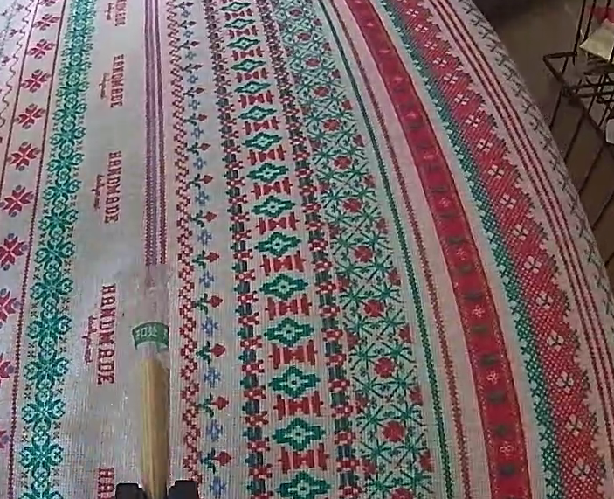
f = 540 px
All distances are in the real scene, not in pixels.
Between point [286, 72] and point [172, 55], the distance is 6.1 cm.
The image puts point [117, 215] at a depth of 21.4 cm.
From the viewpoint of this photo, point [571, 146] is 41.7 cm away.
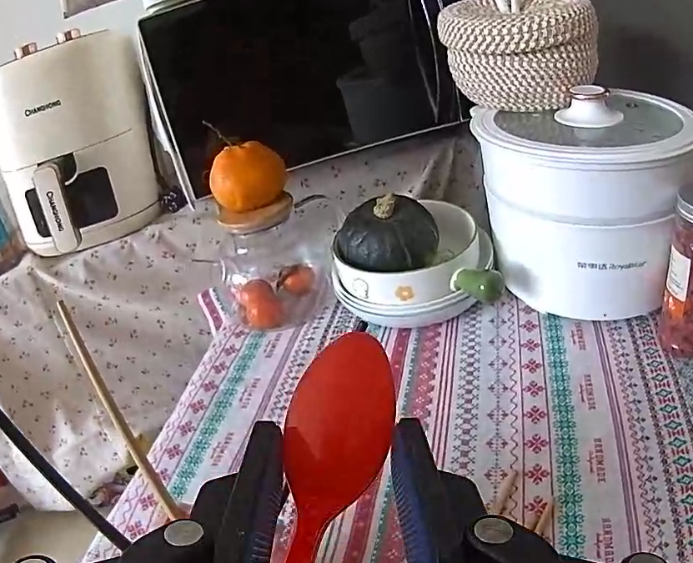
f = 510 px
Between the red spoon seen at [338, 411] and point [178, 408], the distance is 40.3 cm.
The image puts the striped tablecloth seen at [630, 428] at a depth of 34.7 cm.
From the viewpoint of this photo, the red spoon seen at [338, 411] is 11.9 cm away.
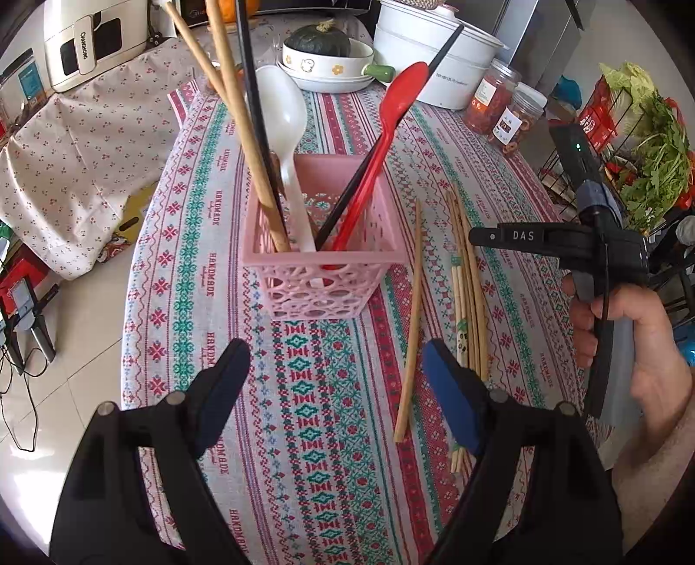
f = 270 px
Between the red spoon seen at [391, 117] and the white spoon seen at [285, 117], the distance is 5.8 cm.
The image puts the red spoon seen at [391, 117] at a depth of 12.3 cm.
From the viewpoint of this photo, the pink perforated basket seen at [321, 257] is 11.8 cm away.
